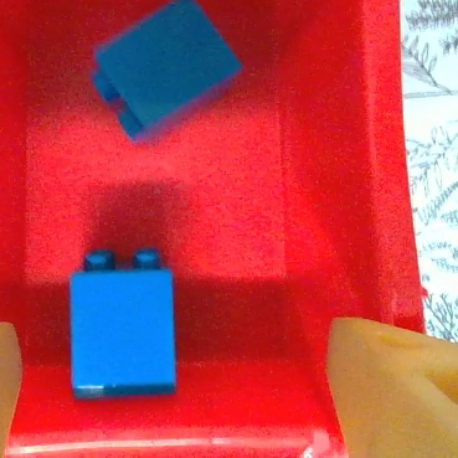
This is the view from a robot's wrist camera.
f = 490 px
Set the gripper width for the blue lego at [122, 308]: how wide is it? 1.2 in.
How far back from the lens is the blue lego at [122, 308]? 5.9 in.
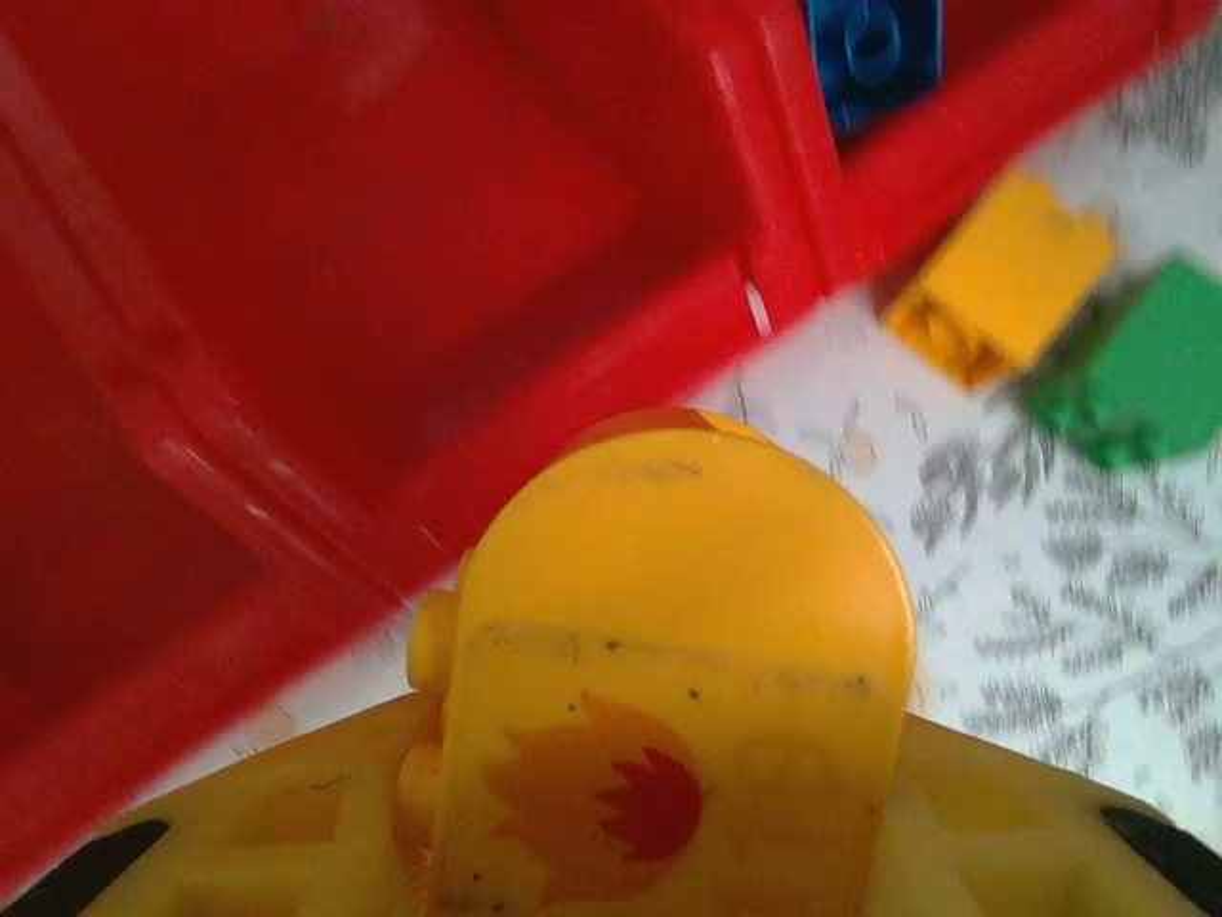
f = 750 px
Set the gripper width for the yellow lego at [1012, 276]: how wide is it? 1.3 in.
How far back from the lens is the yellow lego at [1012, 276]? 6.8 in.
